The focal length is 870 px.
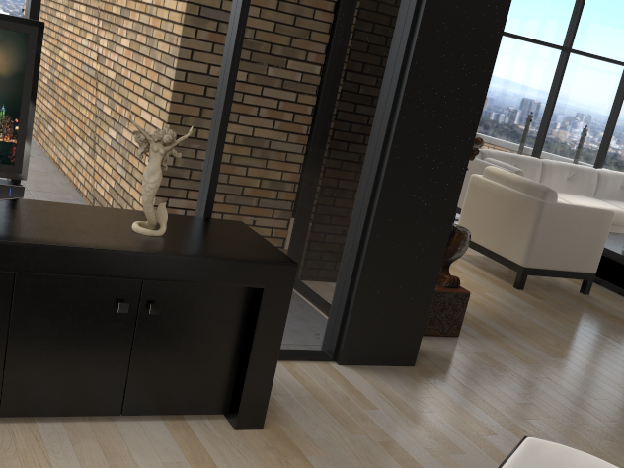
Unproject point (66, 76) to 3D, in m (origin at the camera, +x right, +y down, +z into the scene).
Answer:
(-1.01, -0.64, 3.66)

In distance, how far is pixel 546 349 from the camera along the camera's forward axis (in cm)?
566

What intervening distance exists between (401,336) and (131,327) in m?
1.80

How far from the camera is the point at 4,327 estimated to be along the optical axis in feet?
10.2

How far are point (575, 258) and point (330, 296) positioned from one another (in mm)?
3474

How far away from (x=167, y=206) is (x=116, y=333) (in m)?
0.86

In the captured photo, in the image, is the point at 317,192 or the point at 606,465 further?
the point at 317,192

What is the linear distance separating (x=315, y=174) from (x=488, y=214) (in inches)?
141

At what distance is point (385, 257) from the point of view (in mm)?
4490

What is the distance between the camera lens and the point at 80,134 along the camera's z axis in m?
3.74

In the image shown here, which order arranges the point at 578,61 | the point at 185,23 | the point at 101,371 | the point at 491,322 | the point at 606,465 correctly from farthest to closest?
the point at 578,61 > the point at 491,322 > the point at 185,23 > the point at 101,371 > the point at 606,465

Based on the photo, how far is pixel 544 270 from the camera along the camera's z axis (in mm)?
7187

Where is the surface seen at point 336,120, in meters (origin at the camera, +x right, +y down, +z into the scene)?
(0.12, -0.54, 4.25)

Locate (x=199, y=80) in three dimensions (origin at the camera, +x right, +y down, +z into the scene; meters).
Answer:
(-0.49, -0.67, 3.90)

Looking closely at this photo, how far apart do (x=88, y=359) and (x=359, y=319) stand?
1.66m

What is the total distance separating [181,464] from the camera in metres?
3.20

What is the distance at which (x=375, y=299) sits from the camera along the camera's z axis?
4541 mm

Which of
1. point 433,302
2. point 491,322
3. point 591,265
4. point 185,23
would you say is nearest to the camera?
point 185,23

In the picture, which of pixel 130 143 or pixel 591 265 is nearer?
pixel 130 143

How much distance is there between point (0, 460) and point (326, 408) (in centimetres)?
153

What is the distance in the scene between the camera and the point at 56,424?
3304mm

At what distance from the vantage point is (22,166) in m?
3.20
